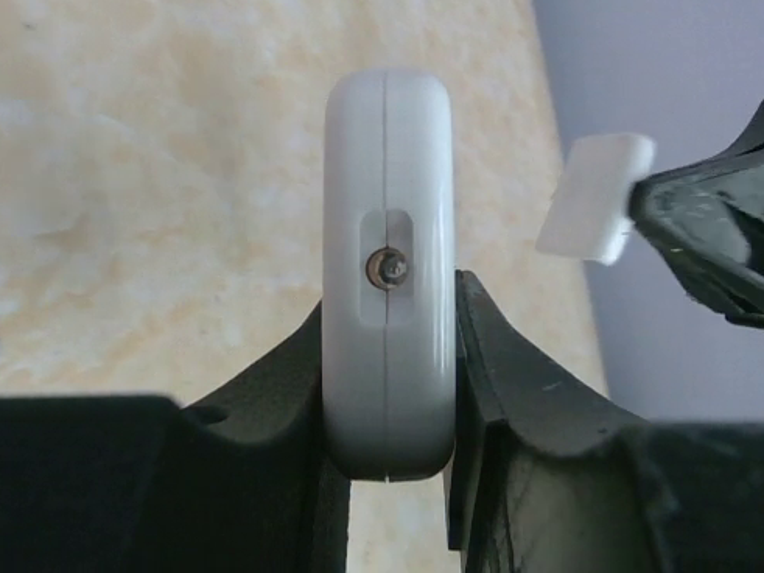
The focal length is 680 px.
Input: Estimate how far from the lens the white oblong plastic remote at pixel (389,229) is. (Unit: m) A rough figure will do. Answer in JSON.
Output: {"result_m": 0.09}
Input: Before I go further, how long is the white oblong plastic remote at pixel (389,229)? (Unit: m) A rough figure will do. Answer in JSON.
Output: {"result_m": 0.05}
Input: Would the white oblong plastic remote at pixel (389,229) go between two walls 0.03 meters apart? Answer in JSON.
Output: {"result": true}
